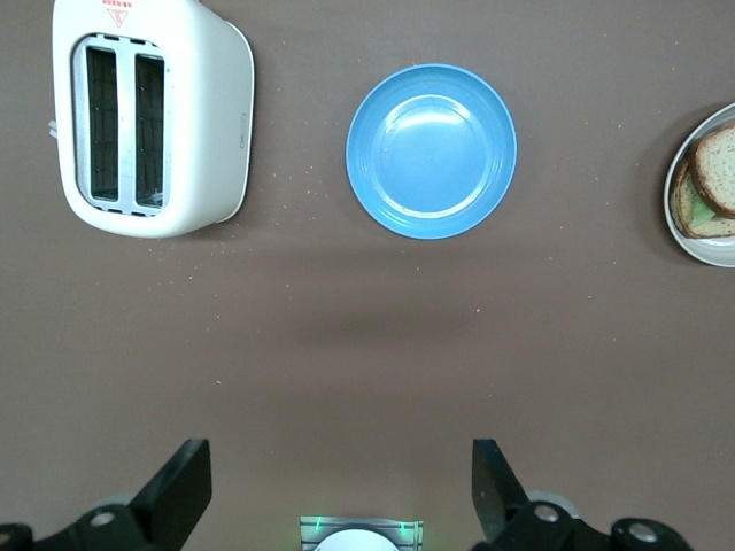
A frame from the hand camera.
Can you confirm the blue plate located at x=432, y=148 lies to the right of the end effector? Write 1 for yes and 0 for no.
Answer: 1
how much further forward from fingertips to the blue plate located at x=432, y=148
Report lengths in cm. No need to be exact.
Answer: The blue plate located at x=432, y=148 is 39 cm ahead.
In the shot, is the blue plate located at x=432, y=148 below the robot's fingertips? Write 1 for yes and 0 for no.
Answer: 0.
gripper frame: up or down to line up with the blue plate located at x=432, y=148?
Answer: It's up.
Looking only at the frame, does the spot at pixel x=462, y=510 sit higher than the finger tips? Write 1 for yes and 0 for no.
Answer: 0.
